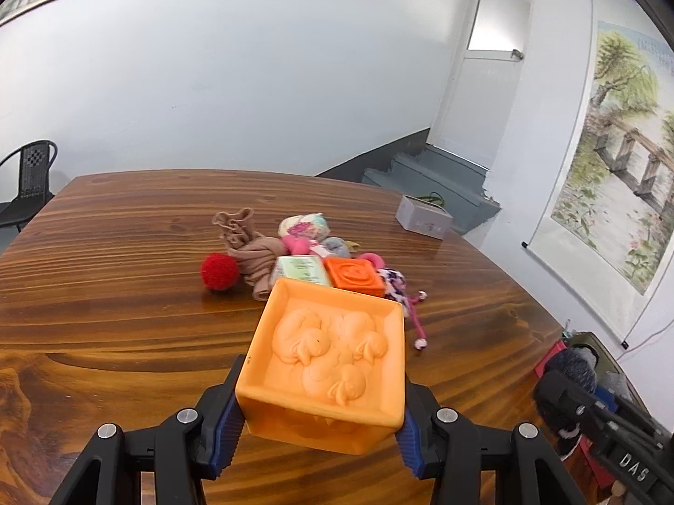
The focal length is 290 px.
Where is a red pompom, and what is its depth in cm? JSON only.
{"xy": [219, 271], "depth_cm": 27.8}
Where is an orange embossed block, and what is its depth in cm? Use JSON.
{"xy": [321, 380], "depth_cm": 8.7}
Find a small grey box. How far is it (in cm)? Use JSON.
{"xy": [419, 216], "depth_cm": 57.4}
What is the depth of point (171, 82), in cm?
123.3
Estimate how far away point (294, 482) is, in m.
0.156
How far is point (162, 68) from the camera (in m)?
1.151
